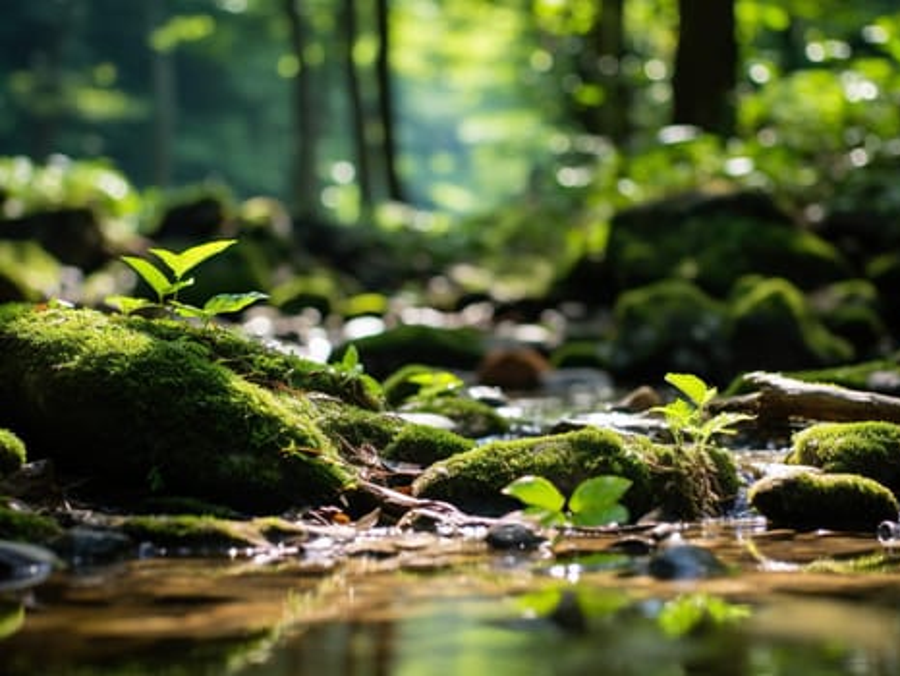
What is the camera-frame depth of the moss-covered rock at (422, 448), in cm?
462.9
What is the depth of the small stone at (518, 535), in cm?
361.7
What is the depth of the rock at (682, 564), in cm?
312.9
